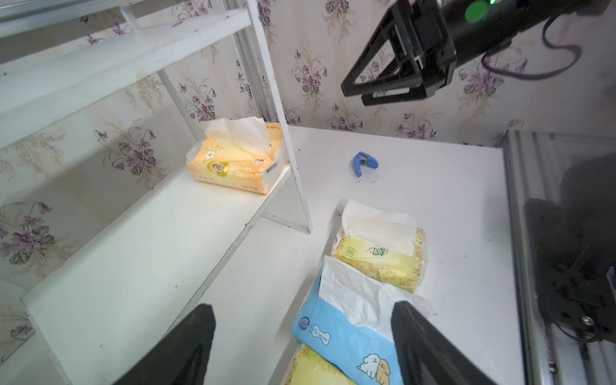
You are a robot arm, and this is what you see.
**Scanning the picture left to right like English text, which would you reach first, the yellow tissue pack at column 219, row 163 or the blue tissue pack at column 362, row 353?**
the yellow tissue pack

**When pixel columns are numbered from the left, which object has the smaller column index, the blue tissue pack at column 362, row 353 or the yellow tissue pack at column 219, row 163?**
the yellow tissue pack

